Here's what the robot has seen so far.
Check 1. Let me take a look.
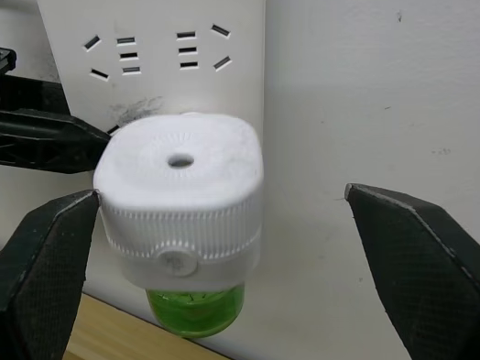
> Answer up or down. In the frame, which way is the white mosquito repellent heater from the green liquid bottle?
up
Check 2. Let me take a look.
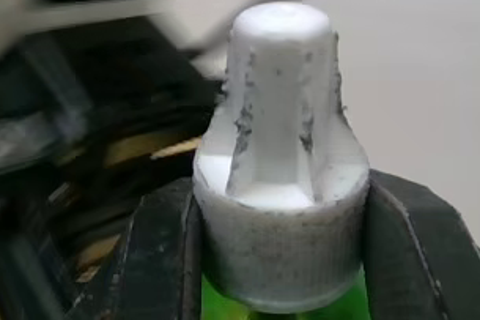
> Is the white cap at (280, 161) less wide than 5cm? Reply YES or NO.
YES
